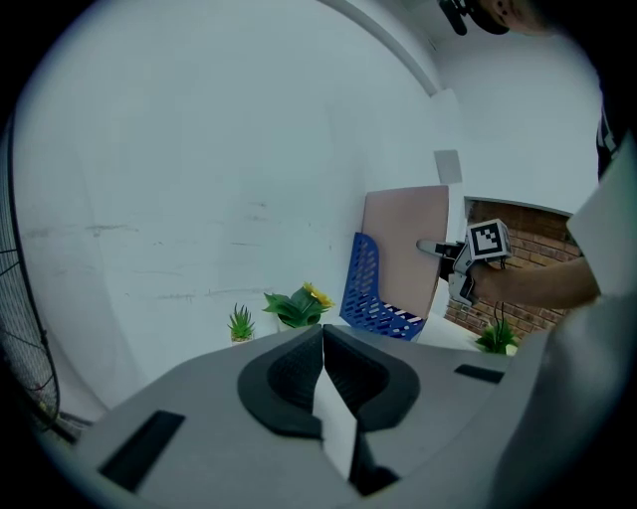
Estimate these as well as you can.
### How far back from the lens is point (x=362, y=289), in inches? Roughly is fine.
17 inches.

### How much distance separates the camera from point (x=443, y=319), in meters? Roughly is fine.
0.52 meters.

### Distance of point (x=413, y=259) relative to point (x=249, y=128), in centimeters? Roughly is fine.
49 centimeters.

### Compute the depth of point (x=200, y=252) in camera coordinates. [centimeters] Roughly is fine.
27 centimeters.

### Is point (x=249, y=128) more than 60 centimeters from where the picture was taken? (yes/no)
No.

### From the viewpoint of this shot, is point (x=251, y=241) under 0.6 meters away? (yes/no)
Yes.

